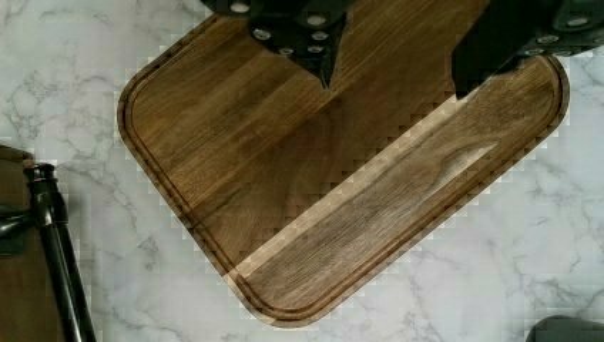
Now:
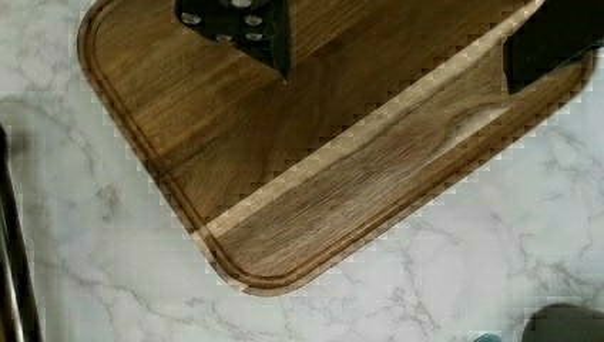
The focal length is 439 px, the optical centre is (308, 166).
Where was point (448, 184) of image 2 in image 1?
[442, 218]
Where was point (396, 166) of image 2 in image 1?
[398, 203]
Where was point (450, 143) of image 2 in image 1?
[444, 179]
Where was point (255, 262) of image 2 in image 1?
[280, 298]
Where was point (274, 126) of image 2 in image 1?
[289, 175]
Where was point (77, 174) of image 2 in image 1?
[121, 229]
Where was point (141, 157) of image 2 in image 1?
[177, 211]
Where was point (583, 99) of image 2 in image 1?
[560, 133]
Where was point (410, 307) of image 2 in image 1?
[421, 328]
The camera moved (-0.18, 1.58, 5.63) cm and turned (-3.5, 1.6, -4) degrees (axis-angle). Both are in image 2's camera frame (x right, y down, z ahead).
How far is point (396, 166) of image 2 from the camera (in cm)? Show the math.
In image 1: (398, 203)
Lens distortion: small
Corrected for the turn = (398, 203) rotated by (3.5, -1.6, 4) degrees = (383, 182)
Shift in y = 182 − 166 = 16 px
Pixels from centre = 182 − 166 = 16 px
Depth = (focal length × move down − pixels from centre × move ahead) ÷ shift = (439 × 1.58 − 16 × 5.63) ÷ 16 = (693.62 − 90.08) ÷ 16 = 603.54 ÷ 16 = 37.7 cm
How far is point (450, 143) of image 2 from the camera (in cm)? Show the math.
In image 1: (444, 179)
Lens distortion: small
Corrected for the turn = (444, 179) rotated by (3.5, -1.6, 4) degrees = (430, 161)
Shift in x = 430 − 450 = -20 px
Pixels from centre = 430 − 308 = 122 px
Depth = (focal length × move right − pixels from centre × move ahead) ÷ shift = (439 × (-0.18) − 122 × 5.63) ÷ (-20) = (-79.02 − 686.86) ÷ (-20) = -765.88 ÷ (-20) = 38.3 cm
